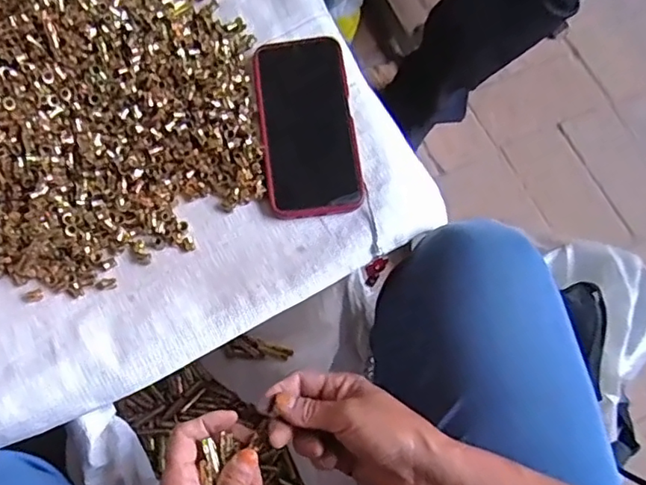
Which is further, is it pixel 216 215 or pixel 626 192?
pixel 626 192

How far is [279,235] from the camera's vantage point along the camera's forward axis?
48.0 centimetres

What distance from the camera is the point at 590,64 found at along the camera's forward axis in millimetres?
1085

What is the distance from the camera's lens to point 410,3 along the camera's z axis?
1.10 m

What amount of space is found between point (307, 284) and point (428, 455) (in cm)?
15.5

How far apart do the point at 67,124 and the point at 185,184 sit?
4.30 inches

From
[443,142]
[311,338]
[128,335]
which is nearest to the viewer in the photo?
[128,335]

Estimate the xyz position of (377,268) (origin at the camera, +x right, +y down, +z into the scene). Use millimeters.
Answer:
(43, 22, 485)

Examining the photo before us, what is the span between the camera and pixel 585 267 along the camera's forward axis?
0.83m

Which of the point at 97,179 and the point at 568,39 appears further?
the point at 568,39

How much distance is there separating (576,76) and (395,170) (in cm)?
65.5

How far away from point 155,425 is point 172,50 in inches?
16.81

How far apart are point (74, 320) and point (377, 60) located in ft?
2.58

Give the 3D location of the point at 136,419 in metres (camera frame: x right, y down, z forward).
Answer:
(-0.226, 0.215, 0.662)

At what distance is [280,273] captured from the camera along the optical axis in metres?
0.47

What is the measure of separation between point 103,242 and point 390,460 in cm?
27.8

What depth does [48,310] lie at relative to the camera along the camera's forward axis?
0.44 m

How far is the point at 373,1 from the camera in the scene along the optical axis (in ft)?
3.33

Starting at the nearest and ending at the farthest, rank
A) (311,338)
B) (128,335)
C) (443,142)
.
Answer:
(128,335) < (311,338) < (443,142)

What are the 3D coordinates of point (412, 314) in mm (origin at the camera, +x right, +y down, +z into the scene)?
(71, 60, 477)

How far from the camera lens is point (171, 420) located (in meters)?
0.66

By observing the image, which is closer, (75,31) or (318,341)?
(75,31)

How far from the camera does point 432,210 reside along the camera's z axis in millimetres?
571
